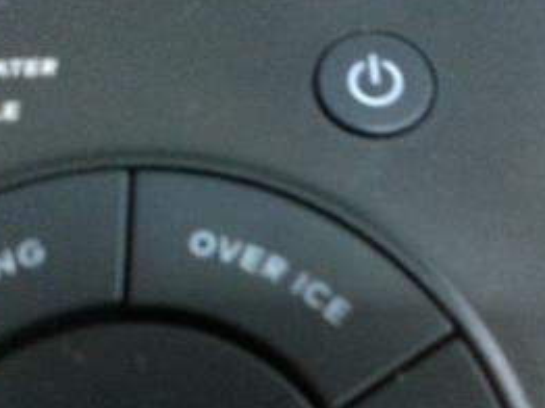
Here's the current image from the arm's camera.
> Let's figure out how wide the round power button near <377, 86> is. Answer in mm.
12 mm.
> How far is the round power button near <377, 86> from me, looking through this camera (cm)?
6.4 cm.
